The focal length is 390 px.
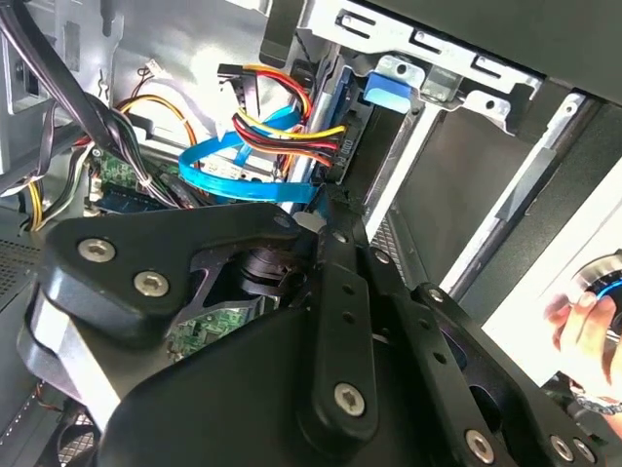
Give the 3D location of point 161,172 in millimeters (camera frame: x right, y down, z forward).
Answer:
(-98, -40, 253)

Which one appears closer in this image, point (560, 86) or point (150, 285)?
point (150, 285)

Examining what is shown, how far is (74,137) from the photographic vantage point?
263mm

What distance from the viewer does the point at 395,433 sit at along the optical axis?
0.227ft

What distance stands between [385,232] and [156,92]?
20.1 cm

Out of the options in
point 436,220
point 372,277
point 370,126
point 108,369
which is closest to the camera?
point 108,369

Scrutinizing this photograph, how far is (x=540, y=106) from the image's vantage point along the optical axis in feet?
0.429

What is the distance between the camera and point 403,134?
0.154 meters

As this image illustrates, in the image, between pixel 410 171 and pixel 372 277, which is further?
pixel 410 171

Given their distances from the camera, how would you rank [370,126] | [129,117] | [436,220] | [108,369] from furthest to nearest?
[129,117] → [436,220] → [370,126] → [108,369]

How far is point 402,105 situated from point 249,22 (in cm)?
18.0

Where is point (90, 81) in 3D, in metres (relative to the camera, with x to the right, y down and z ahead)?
(-0.134, -0.093, 0.232)

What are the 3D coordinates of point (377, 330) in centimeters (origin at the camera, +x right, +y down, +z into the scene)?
(1.7, 2.5, 9.9)

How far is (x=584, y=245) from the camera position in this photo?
0.366 metres

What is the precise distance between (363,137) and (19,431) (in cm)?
37.9

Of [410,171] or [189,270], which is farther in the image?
[410,171]

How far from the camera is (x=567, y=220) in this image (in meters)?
0.147

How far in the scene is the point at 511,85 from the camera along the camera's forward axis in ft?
0.416

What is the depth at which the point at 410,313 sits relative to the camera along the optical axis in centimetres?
9.6

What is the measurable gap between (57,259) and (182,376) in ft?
0.101

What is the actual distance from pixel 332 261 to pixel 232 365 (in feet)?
0.150

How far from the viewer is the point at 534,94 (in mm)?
130
